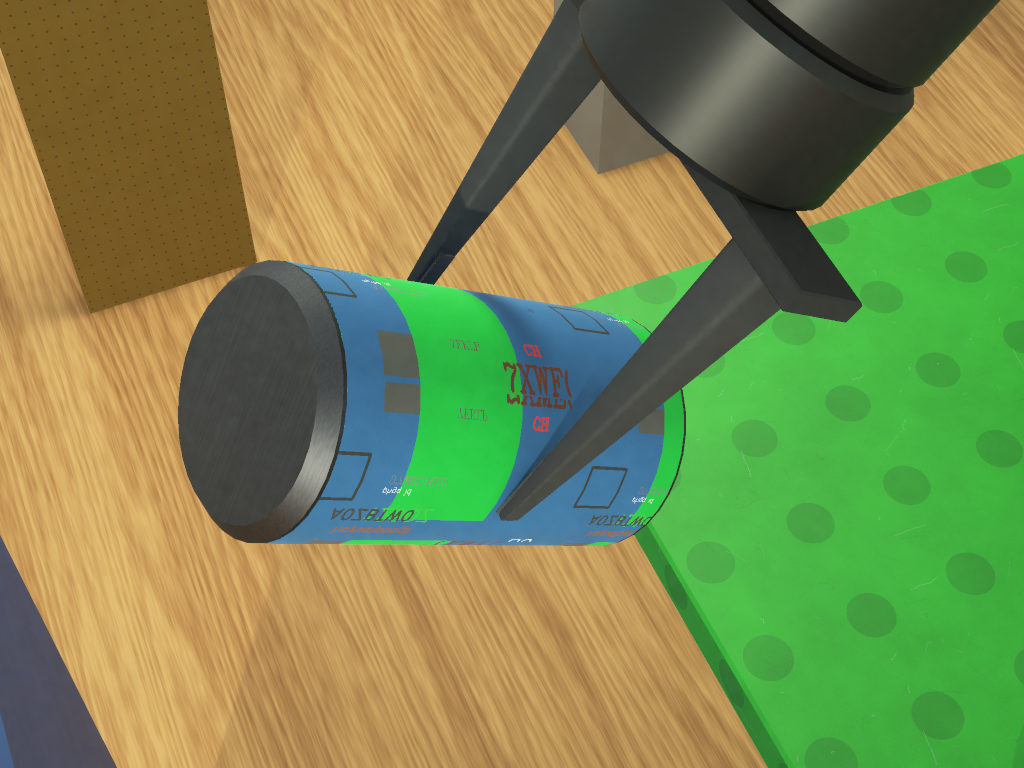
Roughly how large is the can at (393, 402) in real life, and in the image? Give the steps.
True size: about 13.2 cm
Endpoints: (178, 401), (684, 405)
Size in pixels = sqrt((684 - 178)^2 + (405 - 401)^2) = 506 px
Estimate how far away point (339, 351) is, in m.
0.327
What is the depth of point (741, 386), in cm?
84.2
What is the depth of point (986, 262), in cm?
90.0
